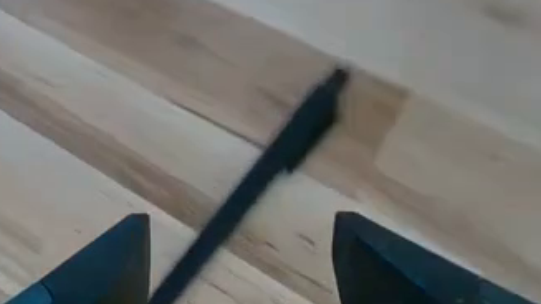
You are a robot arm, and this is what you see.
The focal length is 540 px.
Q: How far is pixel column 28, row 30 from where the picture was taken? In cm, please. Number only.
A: 23
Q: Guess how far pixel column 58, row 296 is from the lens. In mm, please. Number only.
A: 66
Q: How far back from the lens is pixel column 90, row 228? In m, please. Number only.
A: 0.24
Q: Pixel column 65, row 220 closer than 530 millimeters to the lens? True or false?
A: True
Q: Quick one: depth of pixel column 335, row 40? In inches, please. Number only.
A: 8
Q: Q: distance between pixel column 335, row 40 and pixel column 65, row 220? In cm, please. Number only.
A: 15
